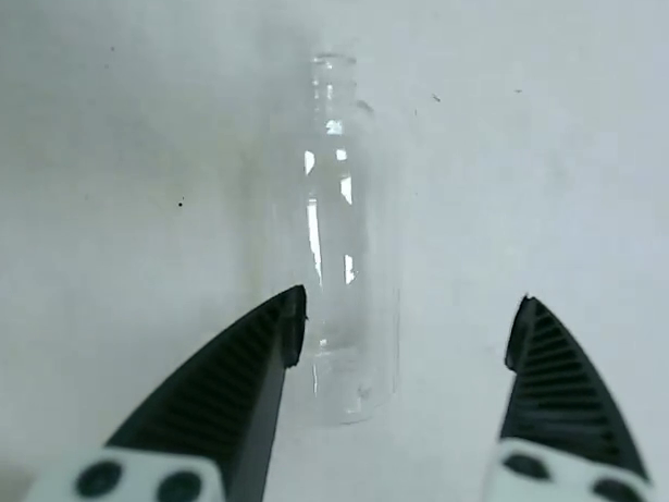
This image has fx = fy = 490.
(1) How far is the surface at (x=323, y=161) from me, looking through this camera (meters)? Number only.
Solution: 0.171
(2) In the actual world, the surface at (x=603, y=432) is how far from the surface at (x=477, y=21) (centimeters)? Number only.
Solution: 13.1
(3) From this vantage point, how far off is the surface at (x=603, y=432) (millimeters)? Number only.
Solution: 83
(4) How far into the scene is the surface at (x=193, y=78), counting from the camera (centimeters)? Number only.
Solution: 16.2
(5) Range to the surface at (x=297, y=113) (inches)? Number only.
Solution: 6.5
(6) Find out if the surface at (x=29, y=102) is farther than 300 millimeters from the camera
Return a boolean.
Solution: False
